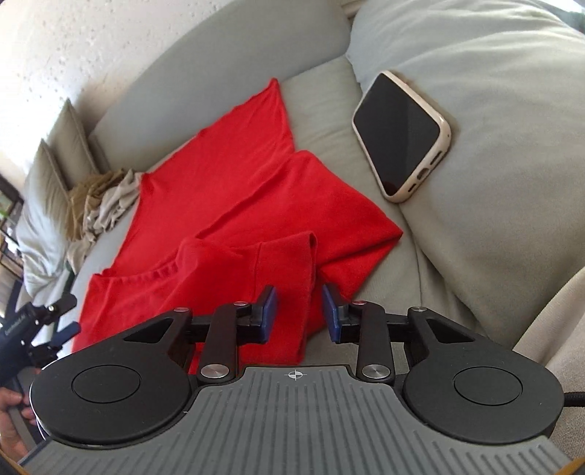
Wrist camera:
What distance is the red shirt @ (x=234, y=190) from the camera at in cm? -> 32.8 cm
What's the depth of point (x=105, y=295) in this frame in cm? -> 29.9 cm
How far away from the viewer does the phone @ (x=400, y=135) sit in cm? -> 21.1 cm
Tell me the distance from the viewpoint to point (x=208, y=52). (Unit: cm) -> 51.8 cm
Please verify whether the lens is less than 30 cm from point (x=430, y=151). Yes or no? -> yes
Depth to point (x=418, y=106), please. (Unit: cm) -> 19.2 cm
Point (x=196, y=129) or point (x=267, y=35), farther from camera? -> point (x=196, y=129)
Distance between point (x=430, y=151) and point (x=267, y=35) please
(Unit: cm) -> 50.2 cm
